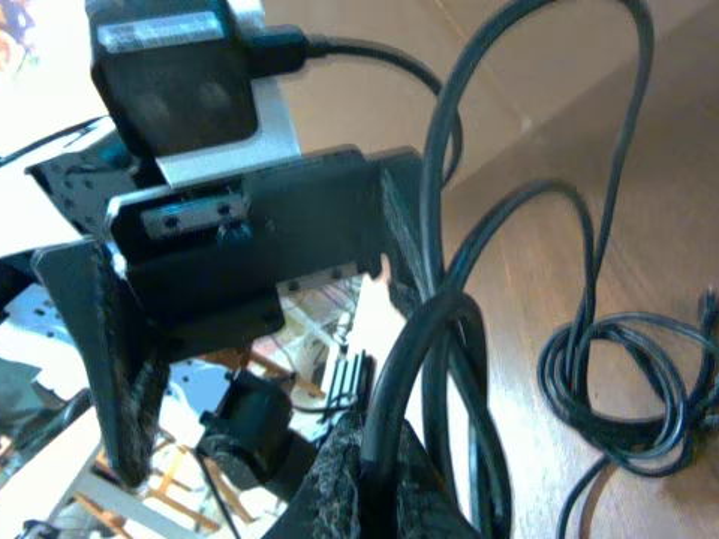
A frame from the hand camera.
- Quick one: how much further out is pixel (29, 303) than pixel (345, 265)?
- 20.8 cm
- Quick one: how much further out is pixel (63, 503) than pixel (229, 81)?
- 116.4 cm
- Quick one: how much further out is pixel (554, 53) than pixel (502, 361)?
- 27.8 cm
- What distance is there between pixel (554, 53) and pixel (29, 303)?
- 77.9 cm
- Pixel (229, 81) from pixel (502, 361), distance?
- 40.5 cm
